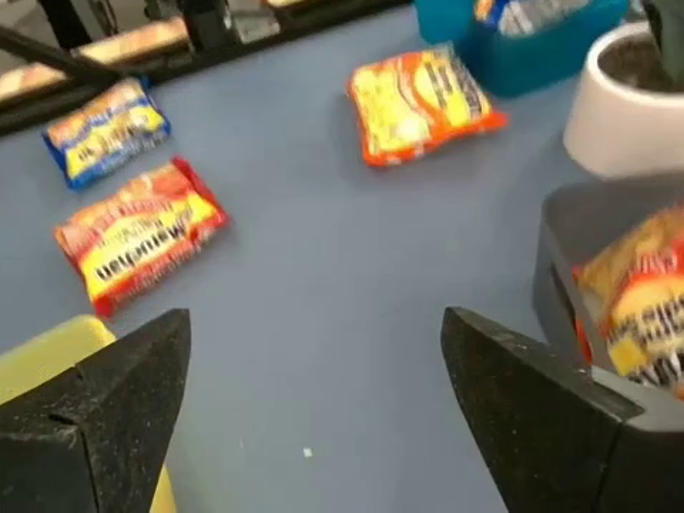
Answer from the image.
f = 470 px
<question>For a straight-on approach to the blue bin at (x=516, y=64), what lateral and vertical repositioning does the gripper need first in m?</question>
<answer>Right 0.192 m, then up 0.070 m</answer>
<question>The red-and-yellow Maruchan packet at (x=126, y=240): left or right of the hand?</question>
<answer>Left</answer>
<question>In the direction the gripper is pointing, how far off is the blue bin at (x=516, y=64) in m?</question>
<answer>0.344 m</answer>
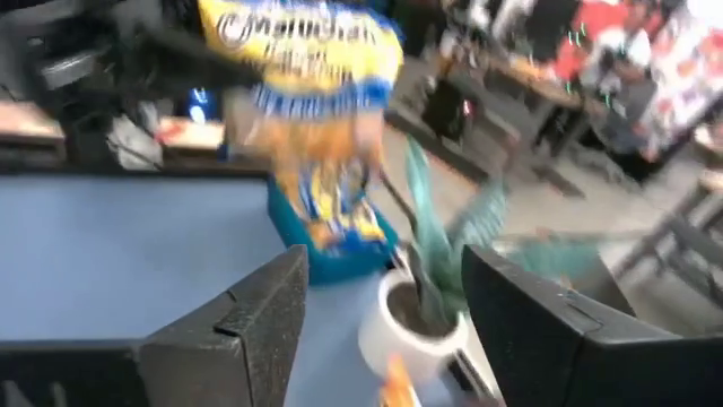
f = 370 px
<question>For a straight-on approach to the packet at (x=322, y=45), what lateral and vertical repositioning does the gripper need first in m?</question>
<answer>Left 0.037 m, then up 0.067 m</answer>
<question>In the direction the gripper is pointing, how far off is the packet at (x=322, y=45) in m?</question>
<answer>0.175 m</answer>
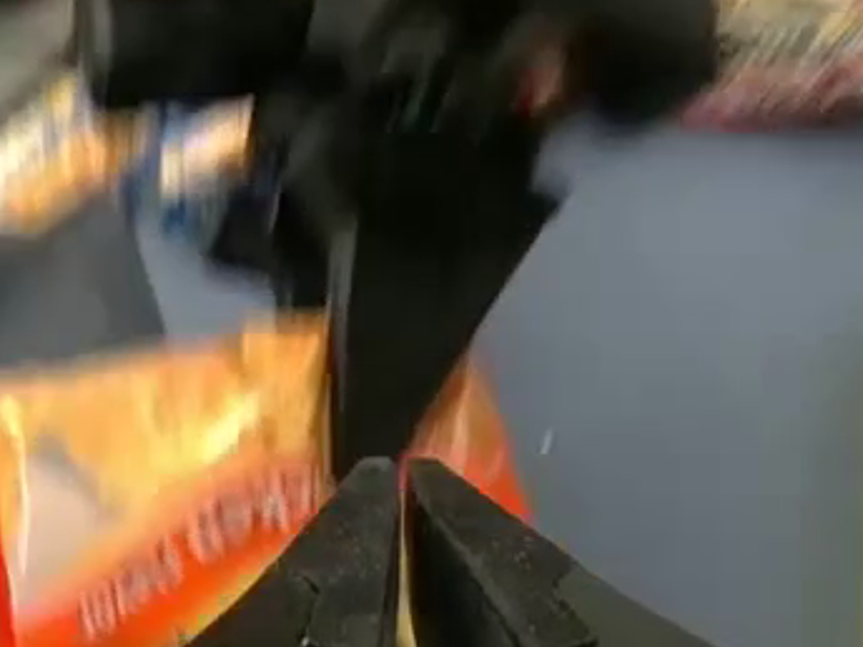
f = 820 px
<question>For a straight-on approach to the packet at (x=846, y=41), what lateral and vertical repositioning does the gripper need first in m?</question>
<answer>Right 0.206 m, then up 0.062 m</answer>
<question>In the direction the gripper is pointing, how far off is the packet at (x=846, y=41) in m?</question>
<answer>0.263 m</answer>
